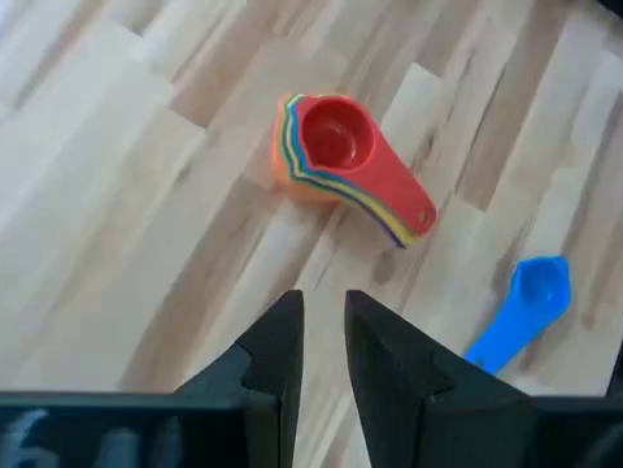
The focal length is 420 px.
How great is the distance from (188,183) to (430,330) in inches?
9.81

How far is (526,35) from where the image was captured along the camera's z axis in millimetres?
470

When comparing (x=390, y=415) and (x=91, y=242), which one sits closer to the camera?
(x=390, y=415)

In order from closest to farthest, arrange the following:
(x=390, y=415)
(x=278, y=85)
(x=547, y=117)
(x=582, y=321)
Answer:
1. (x=390, y=415)
2. (x=278, y=85)
3. (x=582, y=321)
4. (x=547, y=117)

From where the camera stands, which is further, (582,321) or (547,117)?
(547,117)

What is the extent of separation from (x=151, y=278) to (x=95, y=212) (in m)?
0.070

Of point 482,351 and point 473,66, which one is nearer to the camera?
point 482,351

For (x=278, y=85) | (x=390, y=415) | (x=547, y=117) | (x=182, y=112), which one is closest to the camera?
(x=390, y=415)

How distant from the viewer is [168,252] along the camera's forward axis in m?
0.339

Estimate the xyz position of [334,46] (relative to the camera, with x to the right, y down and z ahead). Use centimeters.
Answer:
(2.1, -18.2, 41.0)

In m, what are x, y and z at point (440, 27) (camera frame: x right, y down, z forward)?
(0.134, -0.214, 0.444)

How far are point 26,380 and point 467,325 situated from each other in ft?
1.208

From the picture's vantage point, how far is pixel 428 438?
0.194 feet

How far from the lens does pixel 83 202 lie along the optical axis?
329 mm

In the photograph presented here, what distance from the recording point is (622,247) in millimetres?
451

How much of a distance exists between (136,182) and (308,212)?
0.147 meters

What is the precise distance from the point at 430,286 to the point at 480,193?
110mm

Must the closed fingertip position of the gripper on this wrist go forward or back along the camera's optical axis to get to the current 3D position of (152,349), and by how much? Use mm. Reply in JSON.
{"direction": "forward", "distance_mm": 214}

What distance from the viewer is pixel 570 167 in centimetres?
45.3

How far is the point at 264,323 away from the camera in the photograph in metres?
0.084

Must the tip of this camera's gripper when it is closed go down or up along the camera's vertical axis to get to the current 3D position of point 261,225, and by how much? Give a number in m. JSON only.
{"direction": "up", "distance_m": 0.027}

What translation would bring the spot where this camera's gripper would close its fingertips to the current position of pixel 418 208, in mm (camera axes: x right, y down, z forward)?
(79, -40, 224)

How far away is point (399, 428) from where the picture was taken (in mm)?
70

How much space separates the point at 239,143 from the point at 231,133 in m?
0.012

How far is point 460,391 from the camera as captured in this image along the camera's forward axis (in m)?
0.060

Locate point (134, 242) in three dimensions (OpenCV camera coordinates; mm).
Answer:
(-144, 7, 333)

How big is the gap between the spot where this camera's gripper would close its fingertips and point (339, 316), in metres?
0.261
